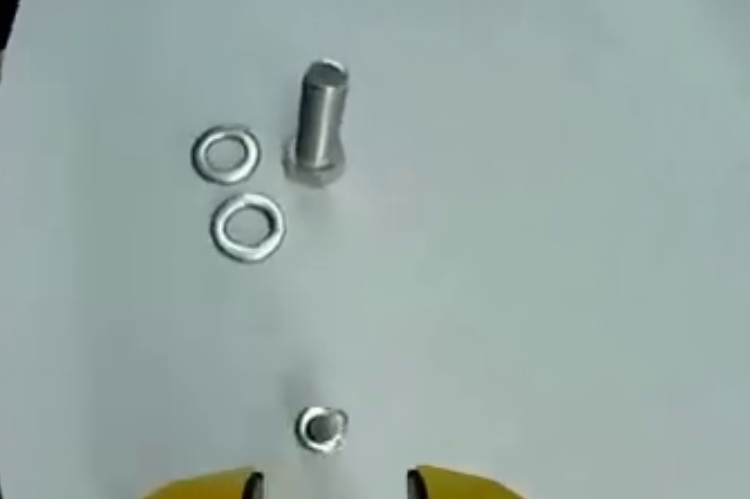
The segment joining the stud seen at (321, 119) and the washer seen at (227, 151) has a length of 70 millimeters.
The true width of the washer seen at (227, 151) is 39 millimeters.
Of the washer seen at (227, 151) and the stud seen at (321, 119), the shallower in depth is the stud.
